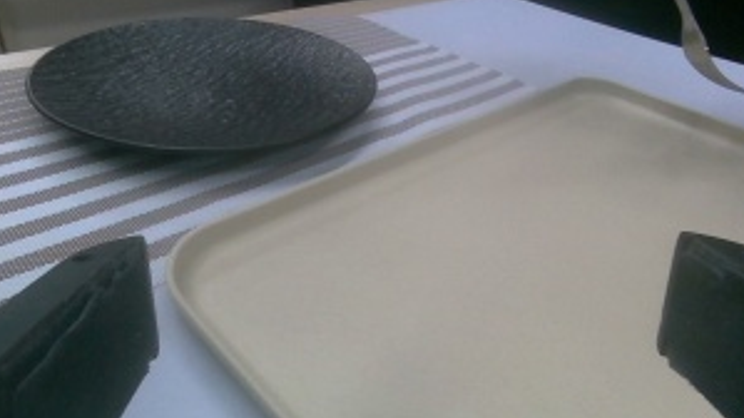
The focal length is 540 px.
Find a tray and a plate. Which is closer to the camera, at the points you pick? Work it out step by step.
Tray: at (421, 302), depth ≈ 22.3 cm
Plate: at (182, 83), depth ≈ 36.0 cm
Compare the depths: 22.3 < 36.0
Closer to the camera: tray
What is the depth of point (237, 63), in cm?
39.0
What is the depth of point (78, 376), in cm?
6.8
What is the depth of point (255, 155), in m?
0.307
